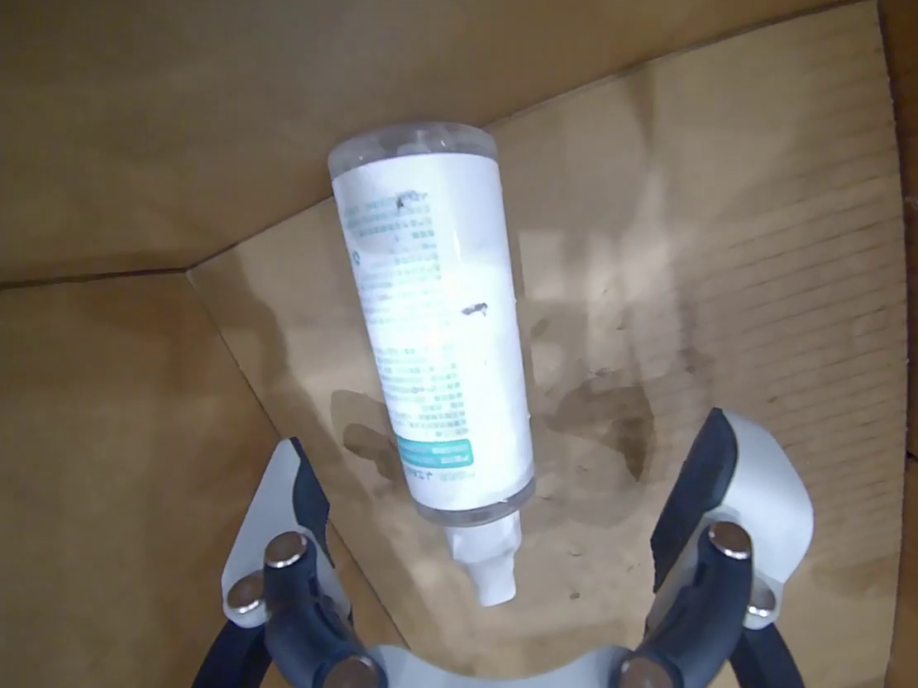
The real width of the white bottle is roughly 4.0 centimeters.
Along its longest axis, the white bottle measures 14.0 centimeters.
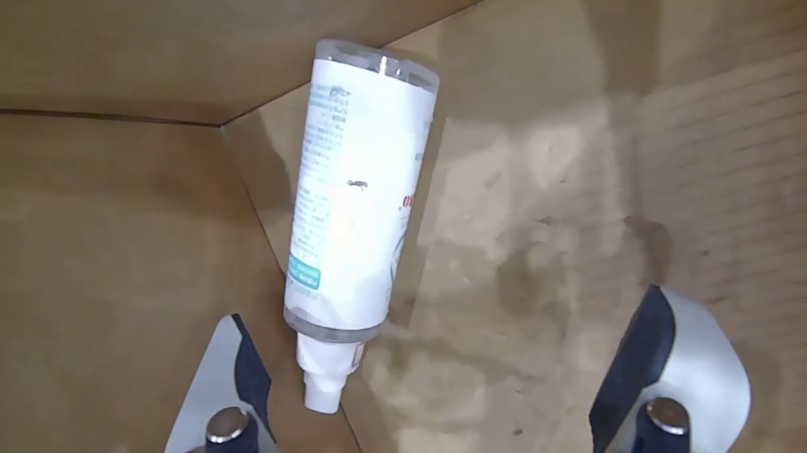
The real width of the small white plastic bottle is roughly 4.1 centimeters.
